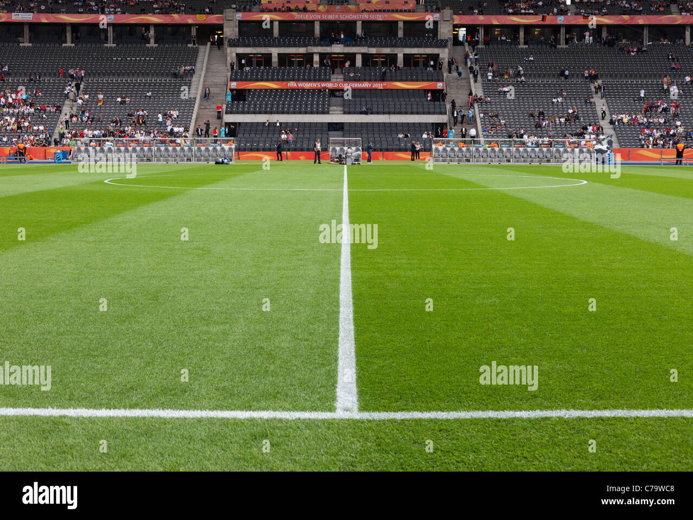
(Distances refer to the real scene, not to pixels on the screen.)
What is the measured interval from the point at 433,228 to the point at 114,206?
8.66 meters

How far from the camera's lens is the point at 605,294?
7268 mm

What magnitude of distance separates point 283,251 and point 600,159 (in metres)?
40.4

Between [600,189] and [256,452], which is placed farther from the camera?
[600,189]

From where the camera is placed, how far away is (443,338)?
5634mm

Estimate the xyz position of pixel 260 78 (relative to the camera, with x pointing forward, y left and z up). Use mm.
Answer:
(69967, 9578, 20281)

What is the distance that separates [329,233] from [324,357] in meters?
6.69

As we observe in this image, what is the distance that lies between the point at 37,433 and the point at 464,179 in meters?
26.0

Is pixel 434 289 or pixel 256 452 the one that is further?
pixel 434 289

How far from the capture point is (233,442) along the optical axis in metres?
3.71

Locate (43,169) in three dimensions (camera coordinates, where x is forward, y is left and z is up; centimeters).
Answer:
(3640, 1755, 525)

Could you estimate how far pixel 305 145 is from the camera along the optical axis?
60.0 meters

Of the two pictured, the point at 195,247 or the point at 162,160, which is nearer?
the point at 195,247

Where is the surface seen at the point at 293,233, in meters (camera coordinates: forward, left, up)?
(11.90, 1.00, 0.51)

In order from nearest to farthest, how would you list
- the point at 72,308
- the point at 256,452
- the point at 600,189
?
the point at 256,452 < the point at 72,308 < the point at 600,189

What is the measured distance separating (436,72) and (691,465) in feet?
233

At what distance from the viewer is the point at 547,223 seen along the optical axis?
13339mm

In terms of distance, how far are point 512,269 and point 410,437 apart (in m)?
5.28

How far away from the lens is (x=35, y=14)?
75.1m

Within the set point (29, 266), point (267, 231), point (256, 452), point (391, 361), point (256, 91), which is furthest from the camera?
point (256, 91)

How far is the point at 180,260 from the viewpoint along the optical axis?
916 cm

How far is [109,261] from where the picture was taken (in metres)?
9.10

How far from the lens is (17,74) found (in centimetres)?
6961
